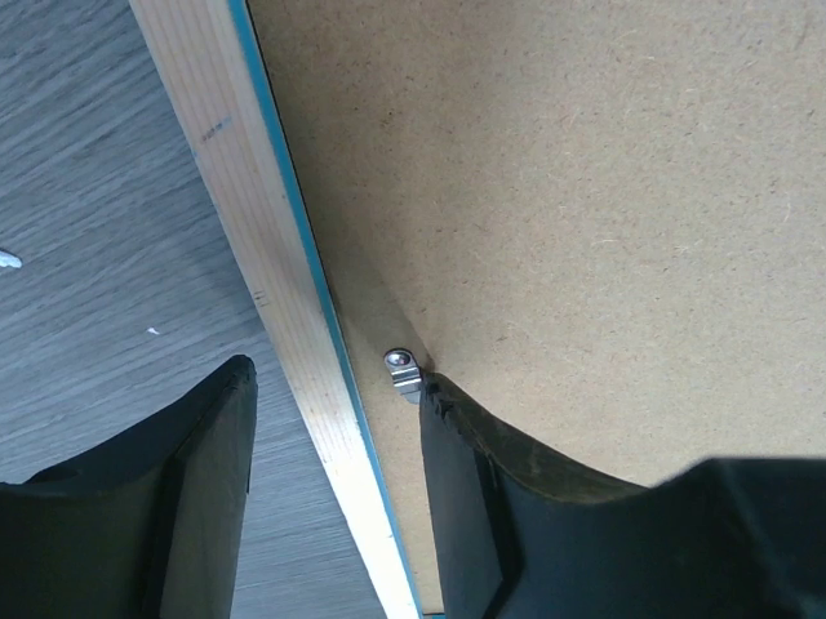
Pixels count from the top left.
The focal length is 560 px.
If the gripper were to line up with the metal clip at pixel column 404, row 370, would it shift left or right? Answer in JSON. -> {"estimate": "right"}
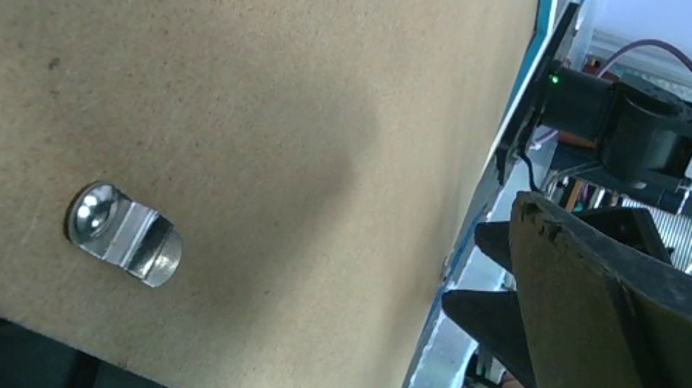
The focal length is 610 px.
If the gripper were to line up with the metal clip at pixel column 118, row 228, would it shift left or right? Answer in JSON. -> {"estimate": "left"}
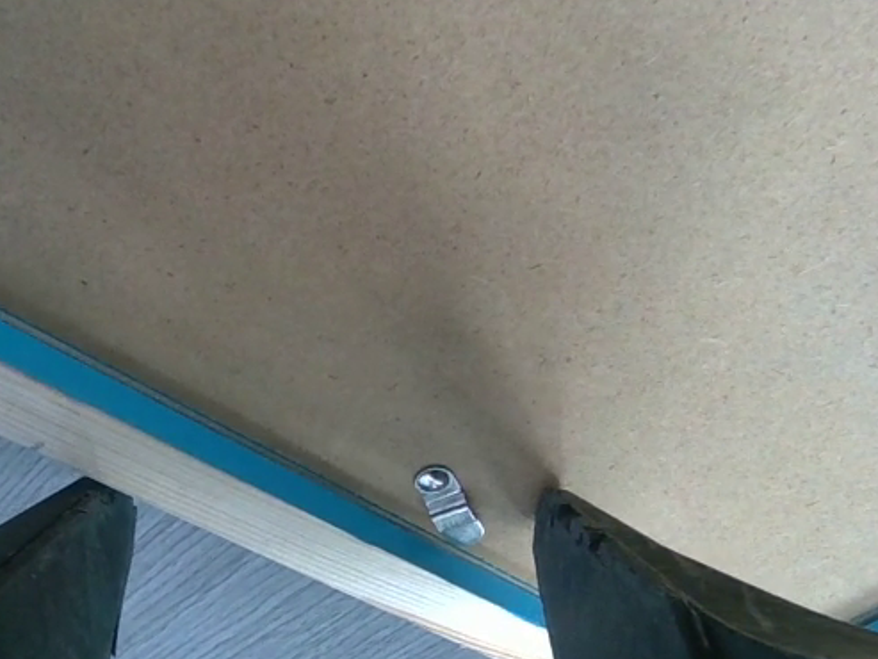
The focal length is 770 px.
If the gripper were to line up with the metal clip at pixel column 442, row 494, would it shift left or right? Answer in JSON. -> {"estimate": "right"}
